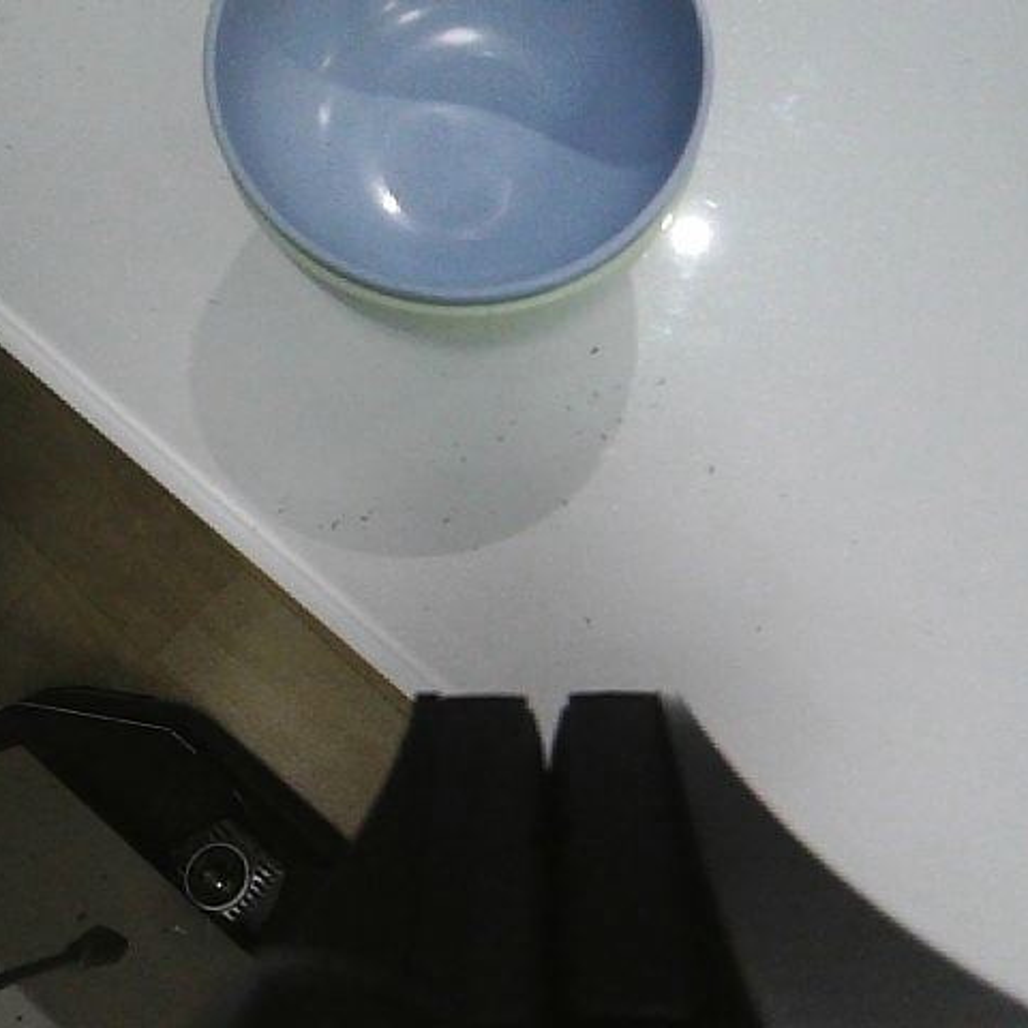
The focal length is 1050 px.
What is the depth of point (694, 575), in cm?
31.5
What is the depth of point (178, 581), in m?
1.116
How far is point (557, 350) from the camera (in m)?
0.337
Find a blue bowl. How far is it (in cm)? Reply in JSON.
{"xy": [452, 150], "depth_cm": 33.6}
